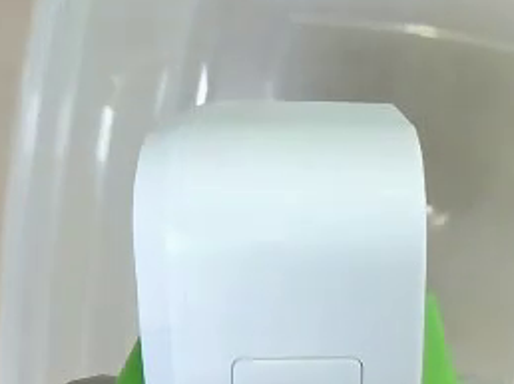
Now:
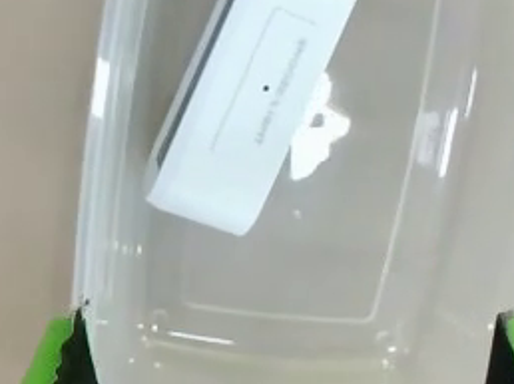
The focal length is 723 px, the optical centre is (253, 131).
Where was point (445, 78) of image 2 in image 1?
out of view
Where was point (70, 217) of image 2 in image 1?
out of view
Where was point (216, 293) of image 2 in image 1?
out of view
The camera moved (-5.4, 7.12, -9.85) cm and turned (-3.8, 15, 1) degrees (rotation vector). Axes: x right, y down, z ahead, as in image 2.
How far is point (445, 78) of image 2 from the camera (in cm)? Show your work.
Match in image 1: out of view, so can't triangulate
Estimated depth ≈ 38.3 cm
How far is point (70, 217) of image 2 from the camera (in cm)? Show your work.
Match in image 1: out of view, so can't triangulate
Estimated depth ≈ 37.3 cm
